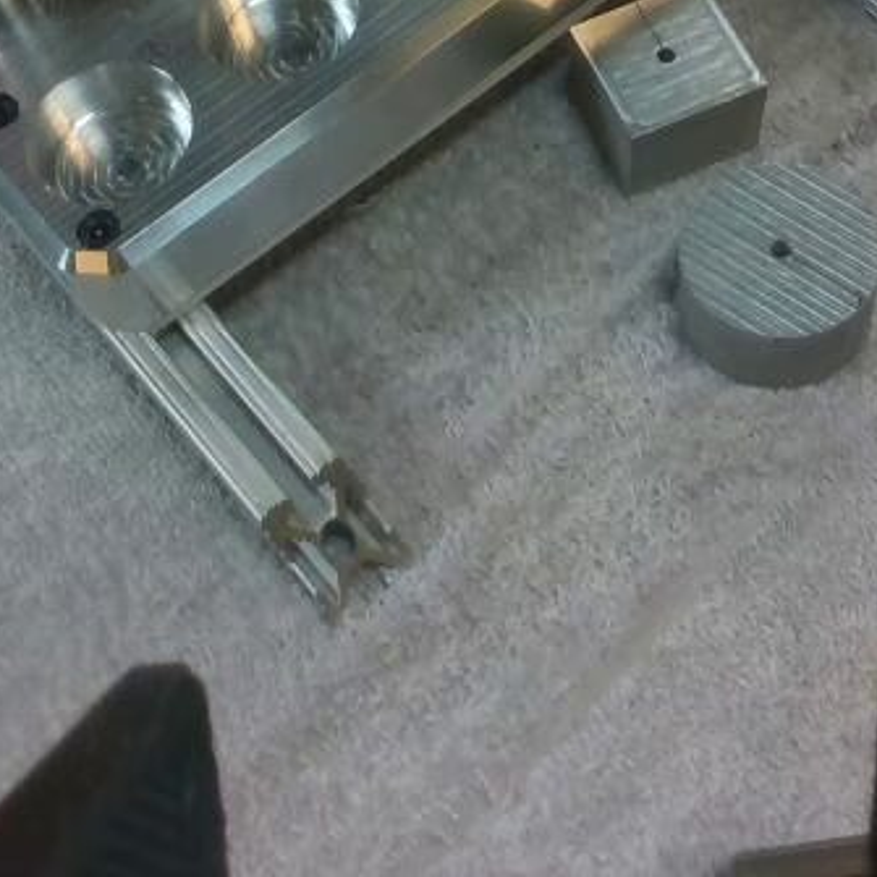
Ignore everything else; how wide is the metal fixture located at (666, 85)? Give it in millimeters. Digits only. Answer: 46
